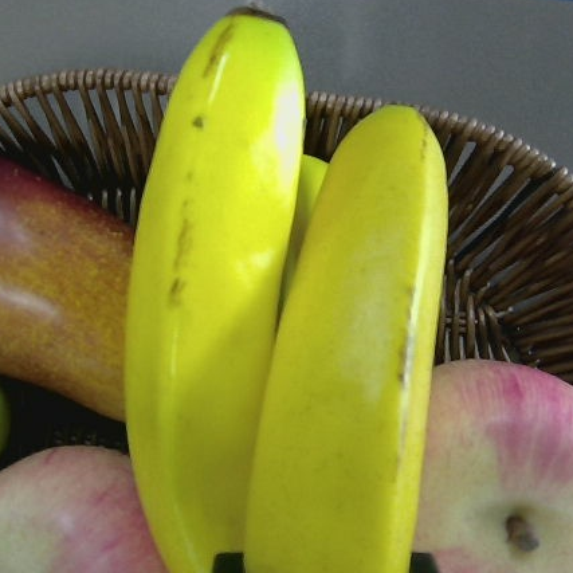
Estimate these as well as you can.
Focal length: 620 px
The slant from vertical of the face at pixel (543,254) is 44°.
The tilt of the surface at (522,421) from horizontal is 24°.
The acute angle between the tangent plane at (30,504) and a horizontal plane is 37°.
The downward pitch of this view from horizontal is 88°.
